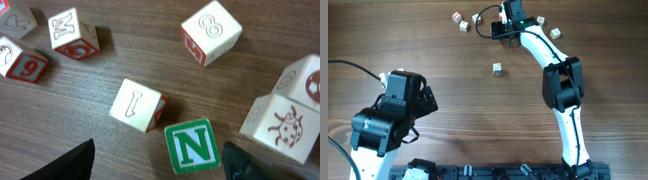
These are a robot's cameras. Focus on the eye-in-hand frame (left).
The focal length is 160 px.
Determine whether the ladybird cube @ (280,124) is within 5 centimeters of the end-effector fingertips. Return a boolean.
Answer:
false
